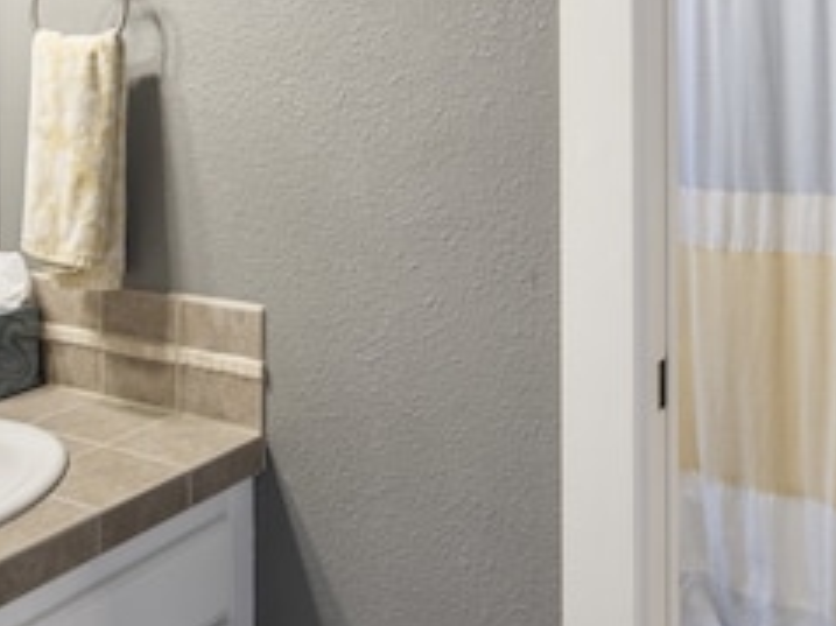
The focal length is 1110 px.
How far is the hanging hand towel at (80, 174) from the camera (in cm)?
158.1
